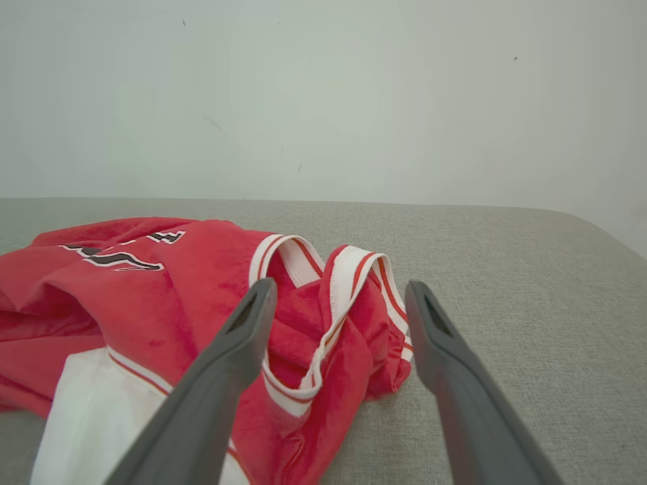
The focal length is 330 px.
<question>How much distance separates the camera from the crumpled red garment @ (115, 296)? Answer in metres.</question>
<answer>0.185 m</answer>
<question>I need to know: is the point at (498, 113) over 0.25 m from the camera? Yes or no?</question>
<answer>yes</answer>
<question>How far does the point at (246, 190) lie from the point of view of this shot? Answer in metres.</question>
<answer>0.700 m</answer>
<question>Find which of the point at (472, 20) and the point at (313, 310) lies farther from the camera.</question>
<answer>the point at (472, 20)</answer>
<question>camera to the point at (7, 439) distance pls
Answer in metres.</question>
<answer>0.179 m</answer>
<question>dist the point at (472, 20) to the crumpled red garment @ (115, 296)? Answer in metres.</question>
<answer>0.642 m</answer>
